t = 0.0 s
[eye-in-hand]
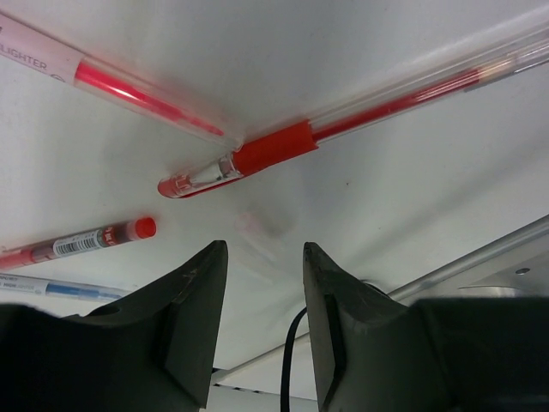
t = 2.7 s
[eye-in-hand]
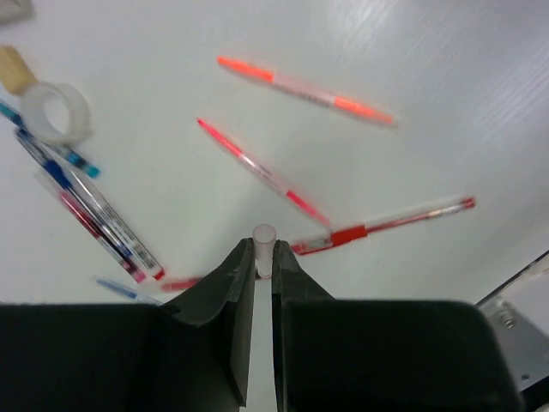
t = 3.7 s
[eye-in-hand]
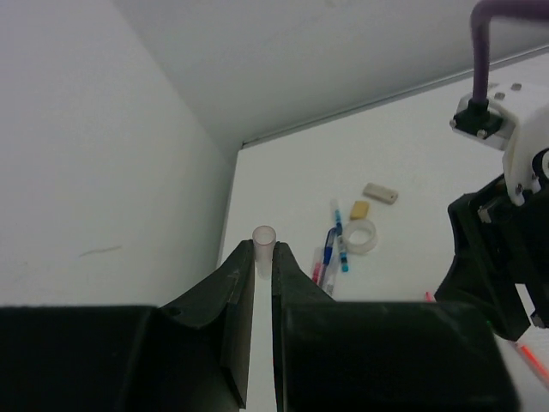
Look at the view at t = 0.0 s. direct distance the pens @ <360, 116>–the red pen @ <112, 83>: 7.7 centimeters
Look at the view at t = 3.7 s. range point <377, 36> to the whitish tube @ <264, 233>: 64.9 centimeters
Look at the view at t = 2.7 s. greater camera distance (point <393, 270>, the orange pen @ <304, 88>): point <393, 270>
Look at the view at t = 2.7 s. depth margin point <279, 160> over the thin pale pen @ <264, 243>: 13.5 centimeters
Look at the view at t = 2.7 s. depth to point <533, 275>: 26.6 centimeters
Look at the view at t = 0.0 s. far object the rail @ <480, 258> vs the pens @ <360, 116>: the rail
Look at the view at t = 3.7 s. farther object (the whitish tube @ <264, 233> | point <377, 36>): point <377, 36>
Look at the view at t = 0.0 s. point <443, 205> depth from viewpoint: 14.5 centimeters
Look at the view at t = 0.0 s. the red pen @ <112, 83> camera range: 10.1 centimeters
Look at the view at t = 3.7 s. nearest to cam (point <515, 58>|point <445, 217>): point <445, 217>
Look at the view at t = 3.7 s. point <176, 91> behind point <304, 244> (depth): 21.6 centimeters
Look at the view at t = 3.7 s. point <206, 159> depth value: 82.7 centimeters
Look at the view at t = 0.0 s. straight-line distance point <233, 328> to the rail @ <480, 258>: 18.8 centimeters
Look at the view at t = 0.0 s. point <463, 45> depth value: 9.2 centimeters
